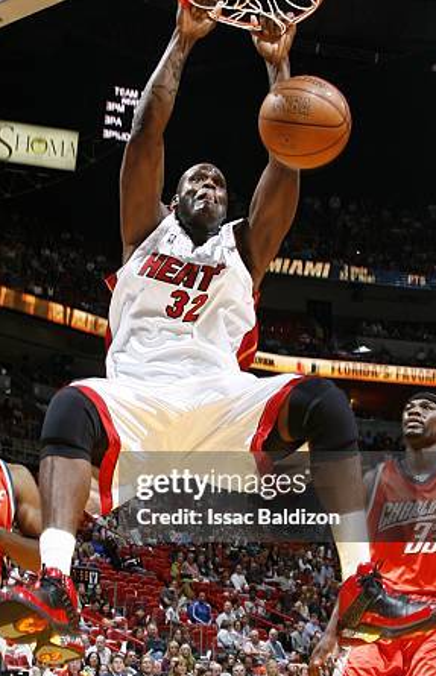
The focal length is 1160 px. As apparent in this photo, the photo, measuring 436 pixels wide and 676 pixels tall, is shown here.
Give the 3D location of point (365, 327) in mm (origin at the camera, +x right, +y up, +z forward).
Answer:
(3976, 287, 31252)

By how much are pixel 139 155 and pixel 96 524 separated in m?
14.3

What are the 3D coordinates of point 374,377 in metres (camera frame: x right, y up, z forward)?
(4.07, -1.03, 30.12)

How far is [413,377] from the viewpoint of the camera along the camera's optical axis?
30.5 metres

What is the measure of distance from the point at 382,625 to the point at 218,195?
168 cm

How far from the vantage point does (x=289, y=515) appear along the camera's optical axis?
1541 cm

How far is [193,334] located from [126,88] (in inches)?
854

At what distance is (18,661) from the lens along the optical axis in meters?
11.5

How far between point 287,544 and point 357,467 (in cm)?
1812

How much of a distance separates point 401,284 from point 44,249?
9.63m

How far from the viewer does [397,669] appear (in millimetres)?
5238

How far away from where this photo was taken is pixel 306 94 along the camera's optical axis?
439 centimetres

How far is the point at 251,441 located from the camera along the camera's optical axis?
3855 mm

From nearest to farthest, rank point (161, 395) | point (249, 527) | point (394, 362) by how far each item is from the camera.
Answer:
point (161, 395) → point (249, 527) → point (394, 362)

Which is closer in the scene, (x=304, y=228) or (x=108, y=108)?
(x=108, y=108)

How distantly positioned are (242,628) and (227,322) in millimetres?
11914

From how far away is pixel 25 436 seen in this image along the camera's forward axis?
904 inches

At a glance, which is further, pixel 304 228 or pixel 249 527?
pixel 304 228

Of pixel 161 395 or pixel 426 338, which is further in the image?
pixel 426 338

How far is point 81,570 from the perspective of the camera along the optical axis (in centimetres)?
1574

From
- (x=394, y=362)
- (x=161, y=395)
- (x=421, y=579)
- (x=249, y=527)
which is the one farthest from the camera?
(x=394, y=362)

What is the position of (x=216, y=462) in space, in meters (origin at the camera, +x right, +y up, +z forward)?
(-0.01, -0.44, 4.08)

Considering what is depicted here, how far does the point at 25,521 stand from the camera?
213 inches
